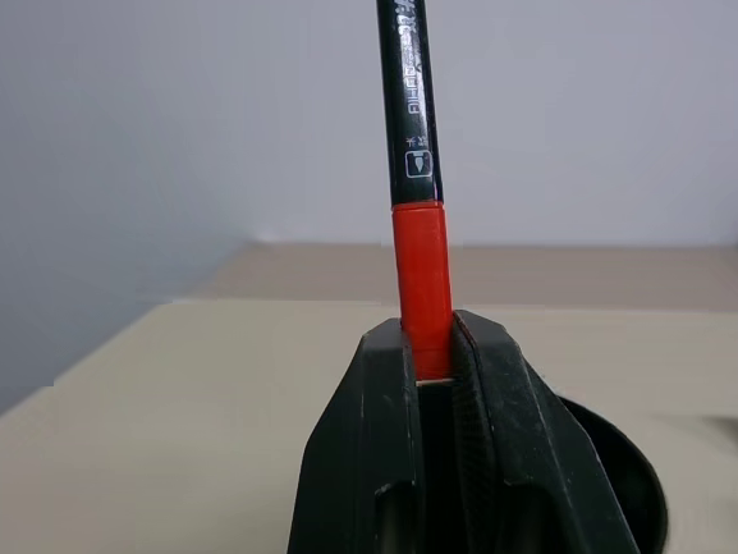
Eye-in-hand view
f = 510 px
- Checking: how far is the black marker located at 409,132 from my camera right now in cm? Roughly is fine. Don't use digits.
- ten centimetres
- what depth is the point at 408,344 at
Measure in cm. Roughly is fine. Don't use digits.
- nine centimetres
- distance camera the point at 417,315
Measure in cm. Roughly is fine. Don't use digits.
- nine centimetres
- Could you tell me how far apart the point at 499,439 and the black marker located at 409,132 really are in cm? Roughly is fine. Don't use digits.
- six centimetres
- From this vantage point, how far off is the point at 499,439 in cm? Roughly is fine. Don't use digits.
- six centimetres
